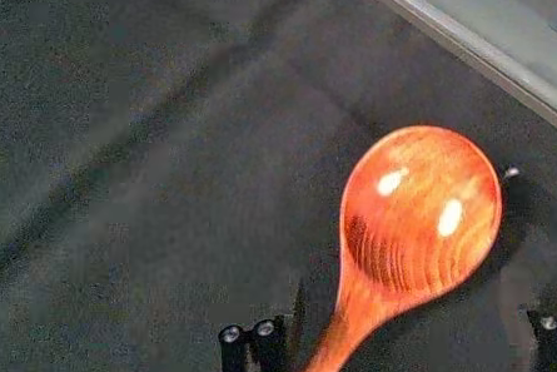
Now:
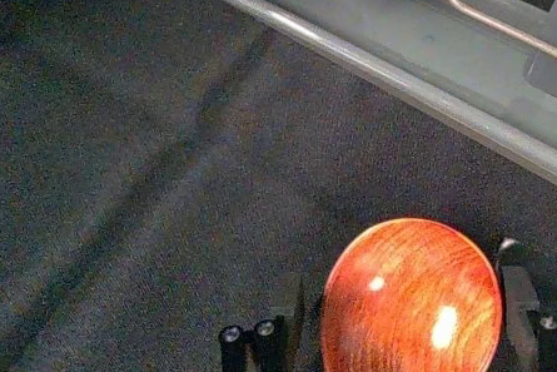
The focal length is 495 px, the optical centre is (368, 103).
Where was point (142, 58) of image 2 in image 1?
out of view
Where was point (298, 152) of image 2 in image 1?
[338, 70]
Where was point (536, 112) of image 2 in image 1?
[553, 66]
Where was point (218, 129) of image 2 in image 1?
[270, 41]
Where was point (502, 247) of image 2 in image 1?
[507, 174]
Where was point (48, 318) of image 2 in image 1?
[104, 174]
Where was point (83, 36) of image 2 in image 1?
out of view
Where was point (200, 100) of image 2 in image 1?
[257, 15]
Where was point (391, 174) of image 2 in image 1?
[417, 101]
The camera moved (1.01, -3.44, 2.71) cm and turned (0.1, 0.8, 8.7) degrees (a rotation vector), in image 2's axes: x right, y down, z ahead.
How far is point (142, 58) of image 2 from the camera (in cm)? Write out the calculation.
Same point in image 1: out of view, so can't triangulate
Depth by eye ≈ 23.5 cm
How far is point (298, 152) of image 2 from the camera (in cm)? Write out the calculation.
Same point in image 1: (338, 70)
Lens distortion: small
Corrected for the turn = (338, 70) rotated by (-0.1, -0.8, -8.7) degrees = (326, 76)
Shift in y = 76 - 152 = -76 px
Pixels from centre = 76 - 103 = -27 px
Depth = (focal length × move down - pixels from centre × move ahead) / shift = (495 × (-3.44) - (-27) × 2.71) / (-76) = (-1702.8 - (-73.17)) / (-76) = -1629.63 / (-76) = 21.4 cm
